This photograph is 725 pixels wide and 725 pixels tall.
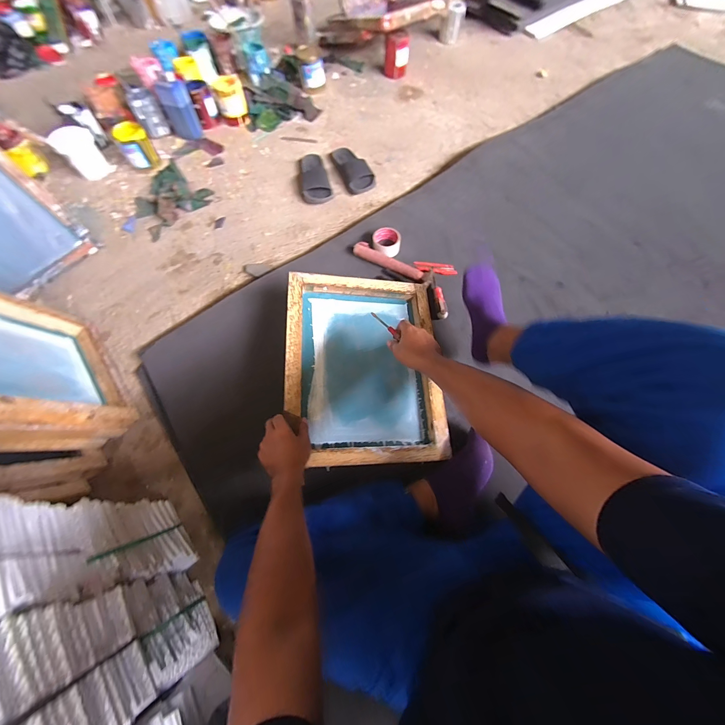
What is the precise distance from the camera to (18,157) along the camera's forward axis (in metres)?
1.08

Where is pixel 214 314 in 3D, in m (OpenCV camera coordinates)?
(-0.420, -0.135, 0.864)

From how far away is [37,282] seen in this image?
92.6cm

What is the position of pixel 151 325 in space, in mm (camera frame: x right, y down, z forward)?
(-634, -111, 913)

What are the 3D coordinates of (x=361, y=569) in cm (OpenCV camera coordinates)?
(-0.1, 33.1, 48.6)

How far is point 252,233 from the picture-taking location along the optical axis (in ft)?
3.46

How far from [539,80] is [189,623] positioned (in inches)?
85.77

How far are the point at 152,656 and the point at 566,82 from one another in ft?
7.26

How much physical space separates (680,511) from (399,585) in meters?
0.39

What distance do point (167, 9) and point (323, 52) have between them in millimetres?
850

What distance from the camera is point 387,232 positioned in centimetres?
96.3

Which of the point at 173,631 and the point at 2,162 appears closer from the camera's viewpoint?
the point at 173,631

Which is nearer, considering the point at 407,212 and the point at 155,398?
the point at 155,398

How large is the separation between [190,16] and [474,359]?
2.19 metres

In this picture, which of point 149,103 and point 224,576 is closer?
point 224,576

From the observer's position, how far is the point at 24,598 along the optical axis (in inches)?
14.43

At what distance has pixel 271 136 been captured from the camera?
1251mm

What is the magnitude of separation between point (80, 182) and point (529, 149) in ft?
5.52

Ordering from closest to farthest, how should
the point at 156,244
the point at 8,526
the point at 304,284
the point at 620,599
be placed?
the point at 620,599 < the point at 8,526 < the point at 304,284 < the point at 156,244

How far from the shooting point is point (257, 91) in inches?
49.49

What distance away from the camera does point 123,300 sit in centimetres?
94.1

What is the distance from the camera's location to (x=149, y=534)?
24.07 inches

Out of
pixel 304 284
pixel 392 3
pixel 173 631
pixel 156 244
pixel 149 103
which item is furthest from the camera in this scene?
pixel 392 3
